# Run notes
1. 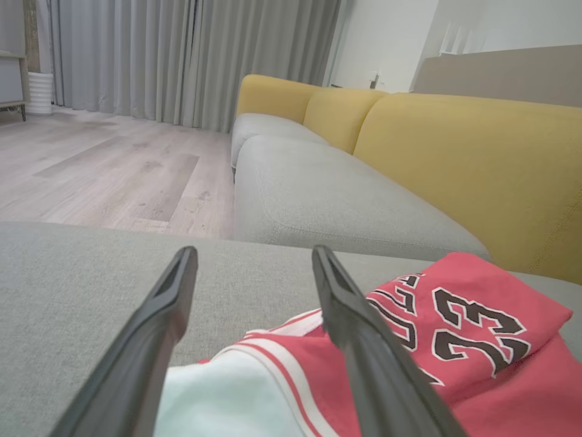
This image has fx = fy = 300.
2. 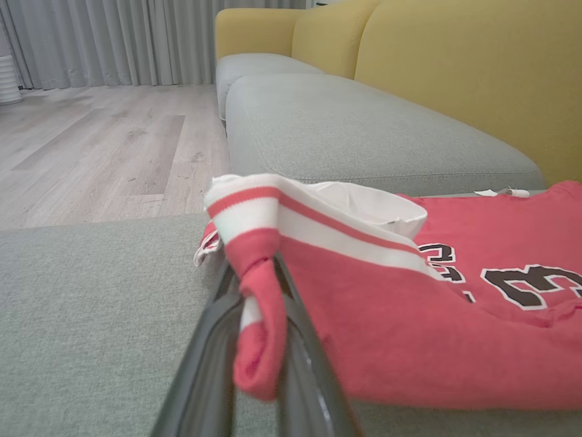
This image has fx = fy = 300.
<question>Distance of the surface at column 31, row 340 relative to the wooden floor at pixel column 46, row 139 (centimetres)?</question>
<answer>191.8 cm</answer>
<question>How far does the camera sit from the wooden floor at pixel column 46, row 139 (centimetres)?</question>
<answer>151.7 cm</answer>
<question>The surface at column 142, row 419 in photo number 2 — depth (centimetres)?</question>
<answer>12.4 cm</answer>
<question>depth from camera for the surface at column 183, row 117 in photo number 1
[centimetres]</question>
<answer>335.5 cm</answer>
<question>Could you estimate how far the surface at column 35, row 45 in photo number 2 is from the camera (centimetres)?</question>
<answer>259.0 cm</answer>
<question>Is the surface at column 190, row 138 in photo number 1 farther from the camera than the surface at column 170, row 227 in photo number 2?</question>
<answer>yes</answer>
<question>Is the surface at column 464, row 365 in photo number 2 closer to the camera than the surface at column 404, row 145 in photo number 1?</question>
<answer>yes</answer>
